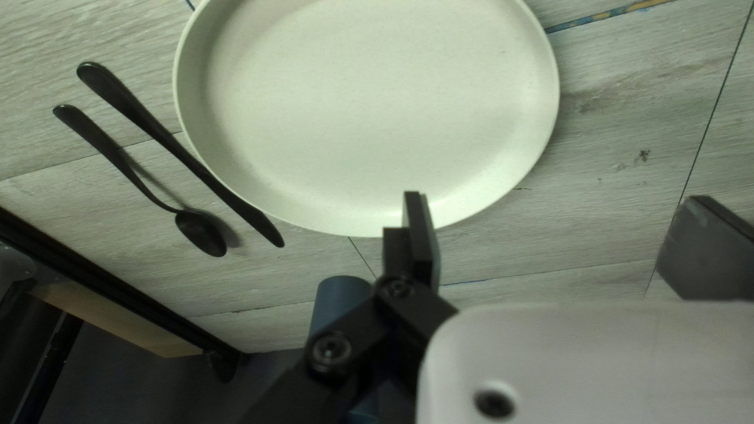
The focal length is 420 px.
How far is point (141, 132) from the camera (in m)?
0.33
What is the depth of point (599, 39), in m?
0.26
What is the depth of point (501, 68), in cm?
27.3
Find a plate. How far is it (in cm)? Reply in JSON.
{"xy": [369, 102], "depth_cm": 29.8}
